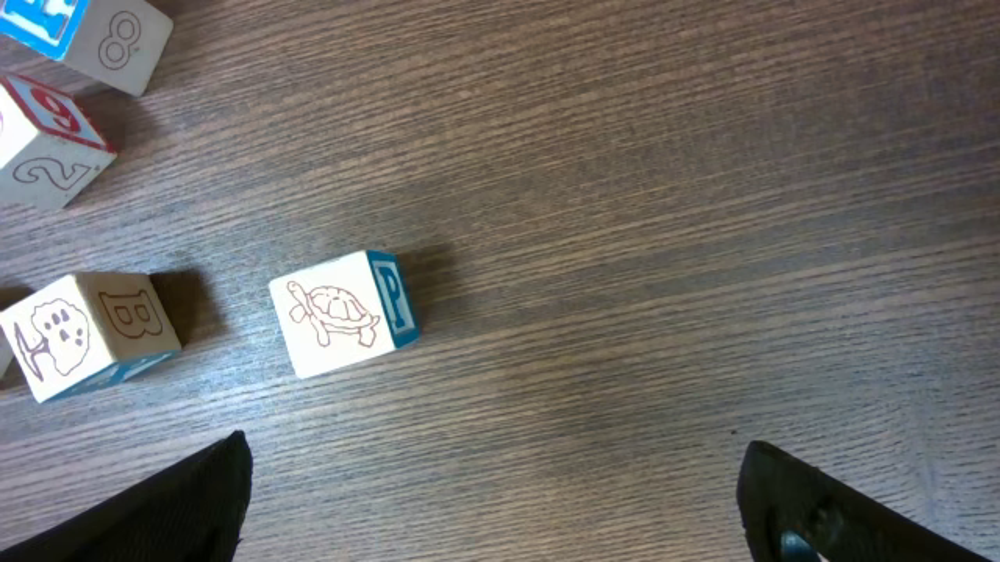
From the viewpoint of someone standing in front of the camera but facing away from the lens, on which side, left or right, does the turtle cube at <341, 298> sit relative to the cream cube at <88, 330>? Right
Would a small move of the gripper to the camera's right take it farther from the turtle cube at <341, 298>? Yes
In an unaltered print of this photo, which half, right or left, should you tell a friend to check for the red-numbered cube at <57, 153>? Left
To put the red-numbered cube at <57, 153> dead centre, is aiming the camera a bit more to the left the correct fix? Yes
